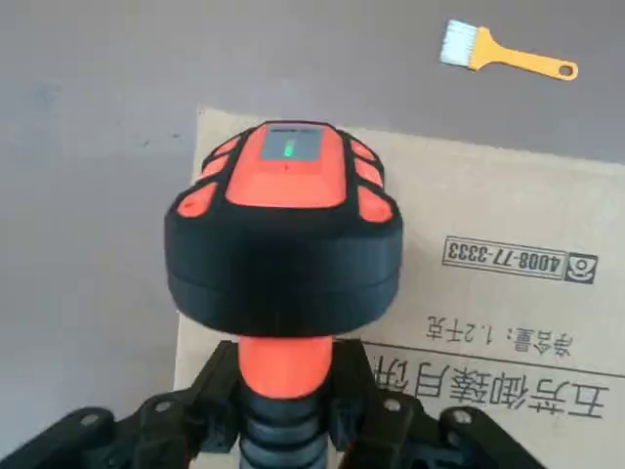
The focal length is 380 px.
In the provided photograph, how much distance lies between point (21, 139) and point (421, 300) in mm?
466

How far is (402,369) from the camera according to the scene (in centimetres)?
18.2

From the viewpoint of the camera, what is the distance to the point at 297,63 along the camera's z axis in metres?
0.401

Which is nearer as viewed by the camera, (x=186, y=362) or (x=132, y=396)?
(x=186, y=362)

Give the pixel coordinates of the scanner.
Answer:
(285, 230)

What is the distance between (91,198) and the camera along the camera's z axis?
42.1 cm

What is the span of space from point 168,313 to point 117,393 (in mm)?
119

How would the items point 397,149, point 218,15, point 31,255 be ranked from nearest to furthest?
point 397,149, point 218,15, point 31,255

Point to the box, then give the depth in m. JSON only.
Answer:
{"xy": [488, 323], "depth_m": 0.179}

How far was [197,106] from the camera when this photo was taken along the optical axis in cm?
40.8

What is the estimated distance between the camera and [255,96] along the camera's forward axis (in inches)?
15.98

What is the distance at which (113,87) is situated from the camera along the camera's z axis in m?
0.408

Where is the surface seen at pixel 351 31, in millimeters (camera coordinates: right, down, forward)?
(38, -219, 397)

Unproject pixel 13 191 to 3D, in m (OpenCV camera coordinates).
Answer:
(-0.340, -0.054, 0.422)

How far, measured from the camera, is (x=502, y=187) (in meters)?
0.174

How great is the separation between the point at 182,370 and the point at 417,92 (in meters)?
0.354

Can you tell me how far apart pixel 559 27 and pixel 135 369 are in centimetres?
60.1

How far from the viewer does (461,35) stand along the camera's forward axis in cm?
39.4

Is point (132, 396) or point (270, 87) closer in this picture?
point (270, 87)
